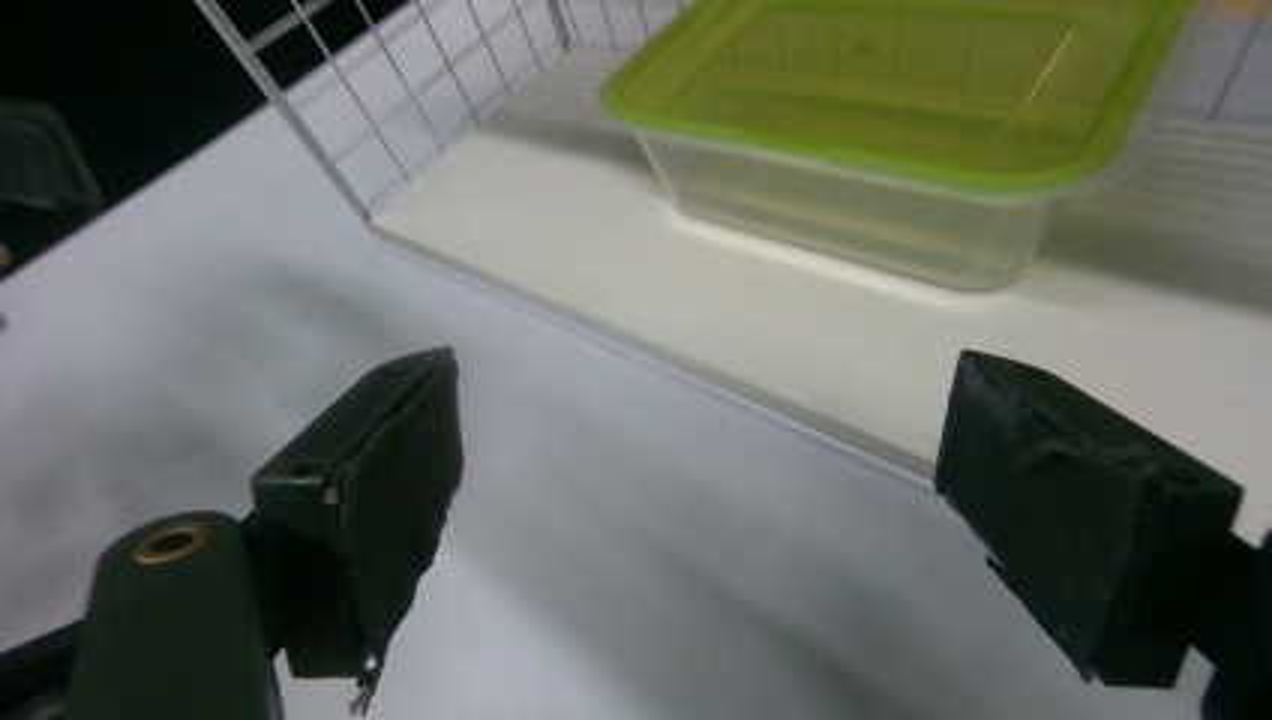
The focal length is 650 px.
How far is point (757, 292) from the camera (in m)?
0.215
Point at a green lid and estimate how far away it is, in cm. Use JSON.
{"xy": [964, 94], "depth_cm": 23.4}
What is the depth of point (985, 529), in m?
0.087
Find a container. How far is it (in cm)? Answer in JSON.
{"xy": [1003, 97], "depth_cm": 22.7}
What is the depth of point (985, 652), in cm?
14.8
